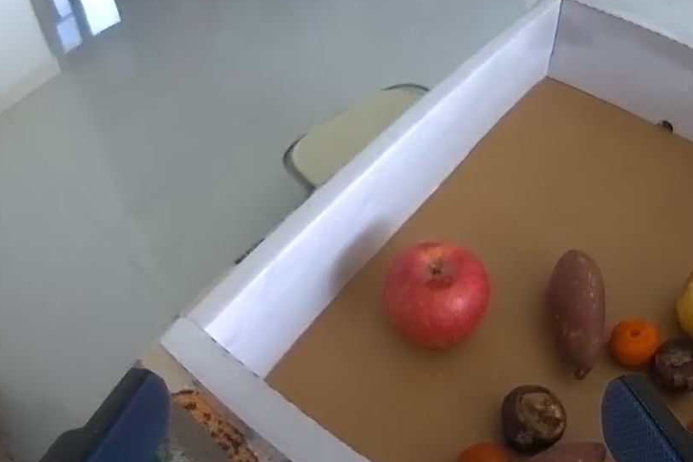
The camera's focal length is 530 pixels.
estimated width of the red apple at (438, 290) = 64 mm.
the red apple at (438, 290) depth (from camera) = 306 mm.
